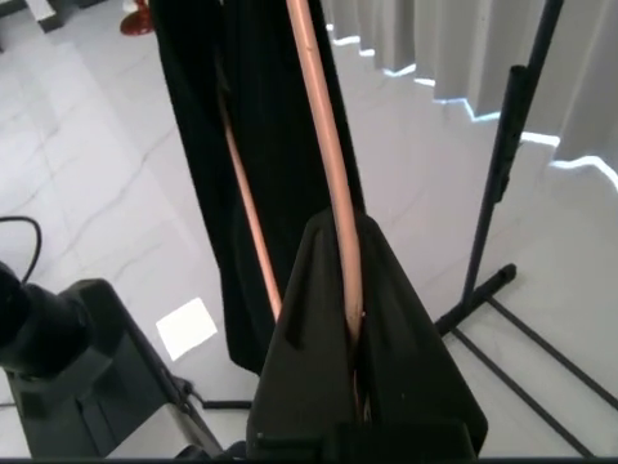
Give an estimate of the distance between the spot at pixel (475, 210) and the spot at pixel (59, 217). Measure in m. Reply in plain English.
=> roughly 1.59 m
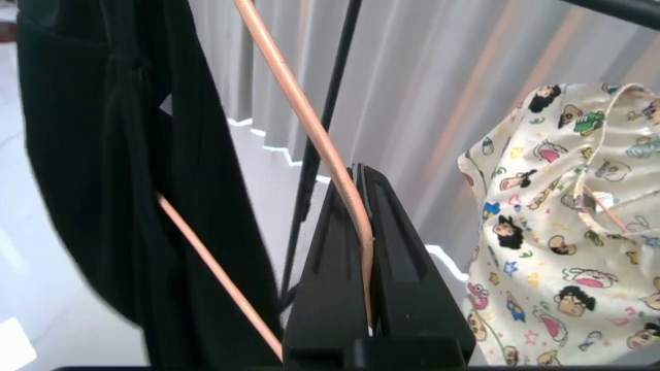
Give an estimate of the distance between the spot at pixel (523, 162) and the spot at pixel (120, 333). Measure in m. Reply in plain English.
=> roughly 1.18 m
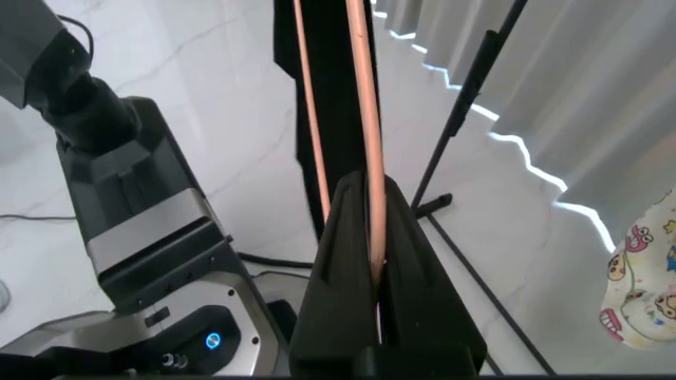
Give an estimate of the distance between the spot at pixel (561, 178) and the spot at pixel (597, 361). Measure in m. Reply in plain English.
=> roughly 0.64 m
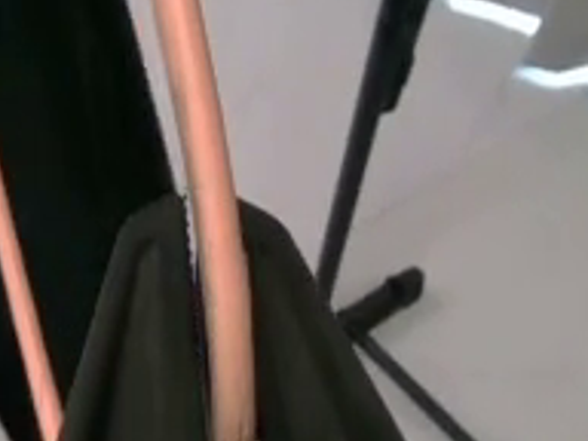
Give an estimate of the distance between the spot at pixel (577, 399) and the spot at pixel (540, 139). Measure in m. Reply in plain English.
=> roughly 0.42 m
